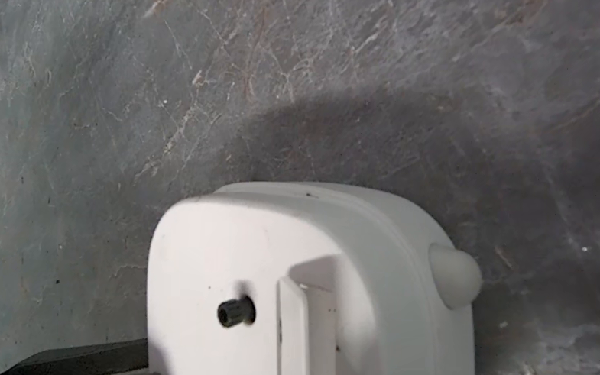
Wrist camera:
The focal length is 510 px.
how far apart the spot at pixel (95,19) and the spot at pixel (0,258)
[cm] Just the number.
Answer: 21.0
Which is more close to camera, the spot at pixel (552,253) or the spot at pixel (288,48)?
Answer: spot at pixel (552,253)
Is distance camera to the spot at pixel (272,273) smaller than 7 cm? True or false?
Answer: false
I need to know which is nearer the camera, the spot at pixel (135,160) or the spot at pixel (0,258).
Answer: spot at pixel (135,160)
